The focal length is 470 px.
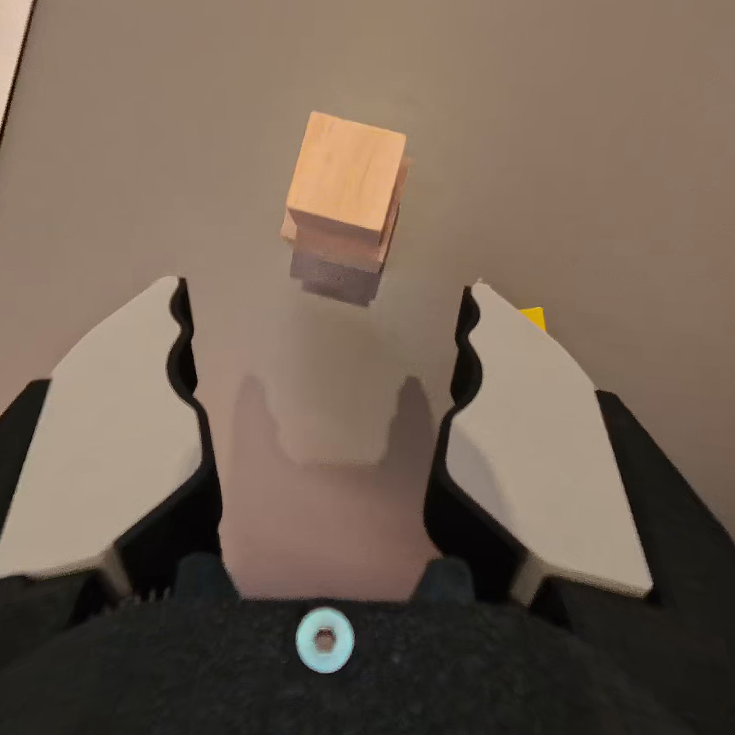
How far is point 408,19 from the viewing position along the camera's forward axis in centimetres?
25.1

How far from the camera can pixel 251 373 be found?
0.879ft

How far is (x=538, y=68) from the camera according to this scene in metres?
0.26

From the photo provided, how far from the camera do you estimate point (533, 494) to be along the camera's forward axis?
0.07 meters

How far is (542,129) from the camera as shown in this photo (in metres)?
0.26

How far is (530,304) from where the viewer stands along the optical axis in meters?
0.27

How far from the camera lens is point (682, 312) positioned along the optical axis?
0.27 meters

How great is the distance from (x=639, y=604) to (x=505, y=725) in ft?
0.08

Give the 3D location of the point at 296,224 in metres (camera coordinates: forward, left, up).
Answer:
(0.212, 0.035, 0.069)

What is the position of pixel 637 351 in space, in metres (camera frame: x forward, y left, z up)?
(0.275, -0.147, 0.013)

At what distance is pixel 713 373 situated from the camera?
0.909ft

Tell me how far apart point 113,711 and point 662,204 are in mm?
315

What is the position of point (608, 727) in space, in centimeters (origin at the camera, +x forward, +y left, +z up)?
(5.0, -2.2, -3.3)

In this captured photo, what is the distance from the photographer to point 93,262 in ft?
0.84
